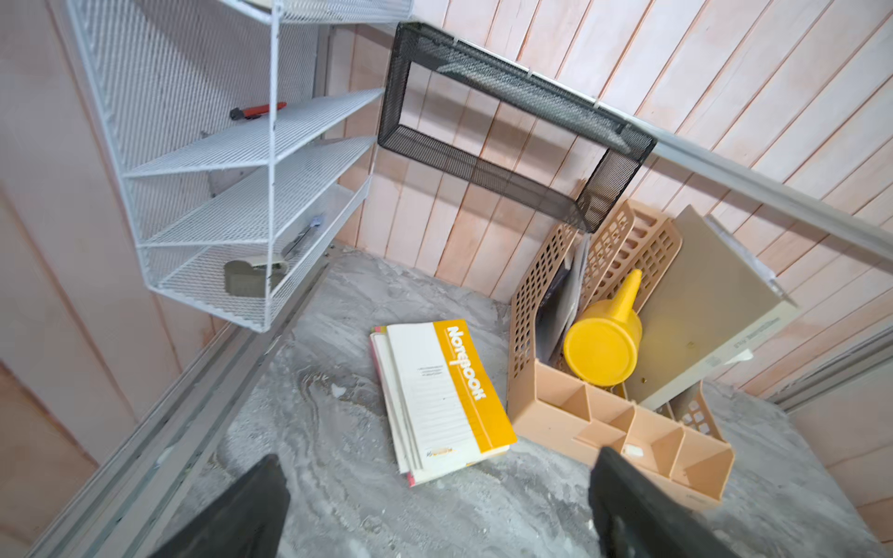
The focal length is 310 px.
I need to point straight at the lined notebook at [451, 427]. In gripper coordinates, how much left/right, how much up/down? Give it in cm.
right by 1.7 and down by 24.6

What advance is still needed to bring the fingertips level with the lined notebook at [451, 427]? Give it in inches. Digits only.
8.7

